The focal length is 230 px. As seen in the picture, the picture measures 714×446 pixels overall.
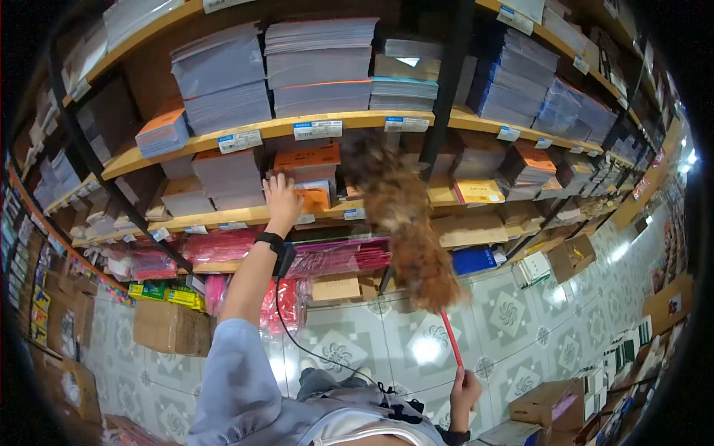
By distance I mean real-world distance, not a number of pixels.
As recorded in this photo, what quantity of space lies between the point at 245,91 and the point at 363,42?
0.220 metres

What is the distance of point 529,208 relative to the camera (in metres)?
0.900

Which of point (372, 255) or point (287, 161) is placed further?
point (372, 255)

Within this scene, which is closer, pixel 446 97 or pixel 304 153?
pixel 446 97

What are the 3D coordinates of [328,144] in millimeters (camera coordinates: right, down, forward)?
(-60, -200, 572)

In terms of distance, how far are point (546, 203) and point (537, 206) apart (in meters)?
0.096

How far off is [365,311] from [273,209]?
1.091 m

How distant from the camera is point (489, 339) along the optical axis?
1193mm

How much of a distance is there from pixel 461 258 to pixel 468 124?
74.2cm

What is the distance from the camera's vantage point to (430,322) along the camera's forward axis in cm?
129.7

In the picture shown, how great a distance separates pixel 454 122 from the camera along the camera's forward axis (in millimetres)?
419

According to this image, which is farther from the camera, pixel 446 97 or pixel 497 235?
pixel 497 235

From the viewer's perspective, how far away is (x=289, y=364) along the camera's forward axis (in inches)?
43.99

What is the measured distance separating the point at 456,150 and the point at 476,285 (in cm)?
112.4

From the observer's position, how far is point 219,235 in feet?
2.554

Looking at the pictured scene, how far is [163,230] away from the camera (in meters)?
0.566

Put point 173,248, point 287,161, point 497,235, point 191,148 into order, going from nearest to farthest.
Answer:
1. point 191,148
2. point 287,161
3. point 173,248
4. point 497,235

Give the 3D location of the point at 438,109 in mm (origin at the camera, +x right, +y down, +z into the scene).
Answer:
(176, -225, 402)

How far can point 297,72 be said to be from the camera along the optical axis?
0.322 meters

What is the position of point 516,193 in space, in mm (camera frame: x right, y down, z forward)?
(554, -93, 624)

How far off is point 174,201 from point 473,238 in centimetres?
114.4

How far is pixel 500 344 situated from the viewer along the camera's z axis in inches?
45.59

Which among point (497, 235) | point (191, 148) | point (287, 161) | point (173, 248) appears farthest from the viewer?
point (497, 235)
